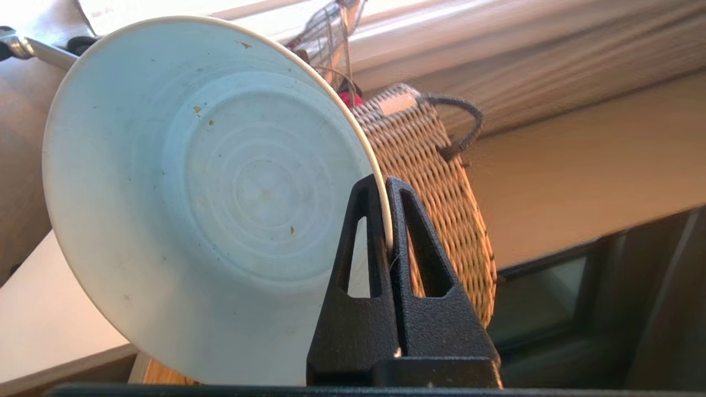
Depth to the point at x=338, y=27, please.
Approximately 903 millimetres.
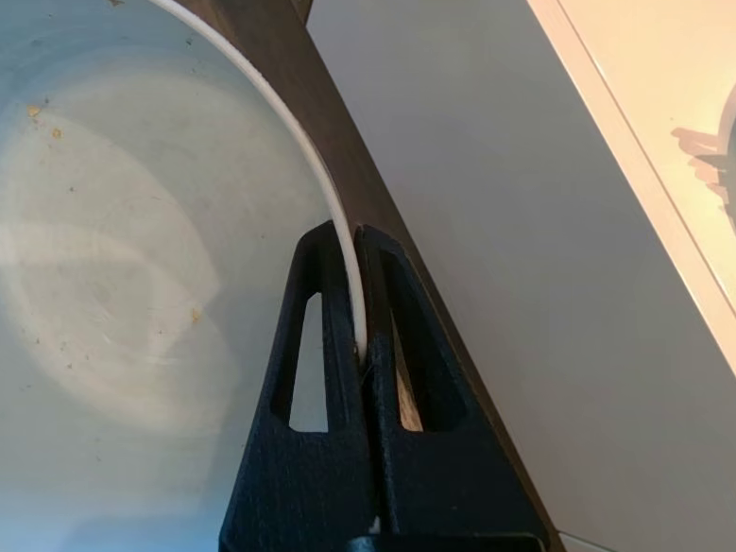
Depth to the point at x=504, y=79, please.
Approximately 400 millimetres.
